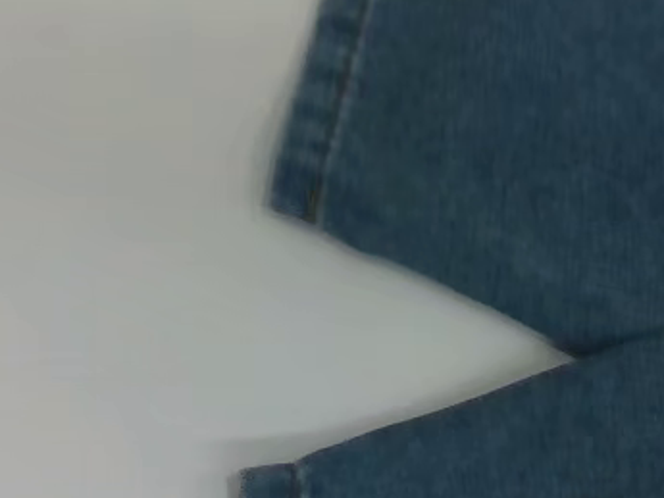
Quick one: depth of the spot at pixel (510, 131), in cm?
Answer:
38.9 centimetres
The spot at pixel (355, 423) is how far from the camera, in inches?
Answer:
13.9 inches
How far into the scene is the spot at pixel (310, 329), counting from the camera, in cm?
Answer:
36.0 centimetres
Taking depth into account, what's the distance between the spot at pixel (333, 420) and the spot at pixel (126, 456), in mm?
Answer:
60 millimetres
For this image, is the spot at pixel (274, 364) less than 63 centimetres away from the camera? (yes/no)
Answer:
yes
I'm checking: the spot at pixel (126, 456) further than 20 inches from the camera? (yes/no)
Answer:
no
